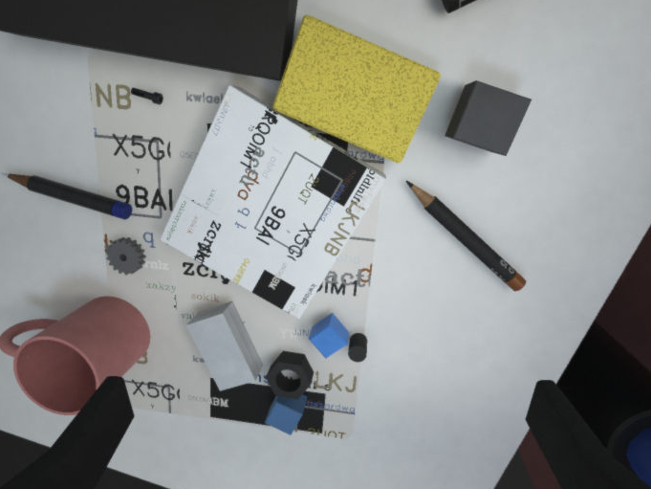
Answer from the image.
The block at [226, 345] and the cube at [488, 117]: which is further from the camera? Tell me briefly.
The block lies farther out.
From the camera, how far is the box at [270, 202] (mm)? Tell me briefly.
Depth: 336 mm.
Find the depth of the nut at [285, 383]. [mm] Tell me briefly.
The depth is 408 mm.
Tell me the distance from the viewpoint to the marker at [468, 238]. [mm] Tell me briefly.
339 mm or so.
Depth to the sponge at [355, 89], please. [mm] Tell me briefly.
Roughly 305 mm.
